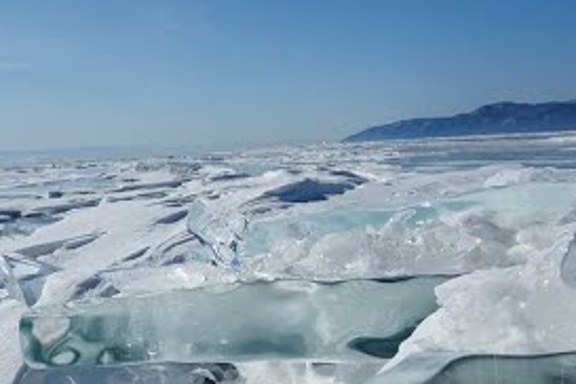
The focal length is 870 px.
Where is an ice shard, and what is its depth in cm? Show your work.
Pixel: (231, 323)
Edges: (24, 336), (433, 306)
Size in the image = sqrt((433 - 24)**2 + (336 - 306)**2) = 410 px
True size ~ 100.0 cm
Depth = focal length * true size / size in the image = 870 * 100.0 / 410 = 212.2 cm
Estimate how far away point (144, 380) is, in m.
2.17
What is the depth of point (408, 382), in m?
2.02
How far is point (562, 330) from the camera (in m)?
2.04
